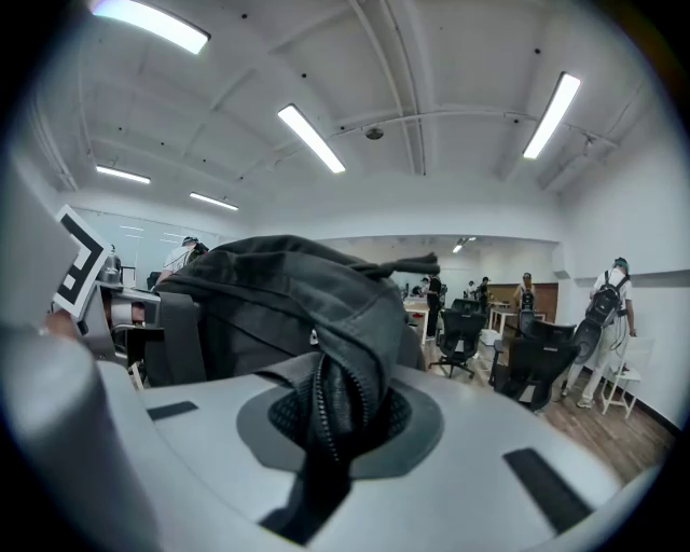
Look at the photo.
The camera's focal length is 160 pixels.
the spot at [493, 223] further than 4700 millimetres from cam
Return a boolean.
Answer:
False
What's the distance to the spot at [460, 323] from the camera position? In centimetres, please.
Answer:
167.7
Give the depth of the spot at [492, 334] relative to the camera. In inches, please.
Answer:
112.5
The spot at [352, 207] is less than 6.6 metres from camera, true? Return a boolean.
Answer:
True
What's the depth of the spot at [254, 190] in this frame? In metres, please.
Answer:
4.026
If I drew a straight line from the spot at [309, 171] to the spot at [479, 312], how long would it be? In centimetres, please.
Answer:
419.4
